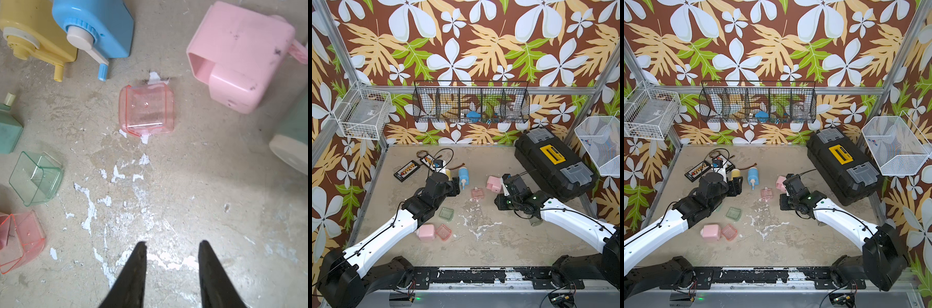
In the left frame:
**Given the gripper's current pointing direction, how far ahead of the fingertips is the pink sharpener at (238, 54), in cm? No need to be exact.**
10

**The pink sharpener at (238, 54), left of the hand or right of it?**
right

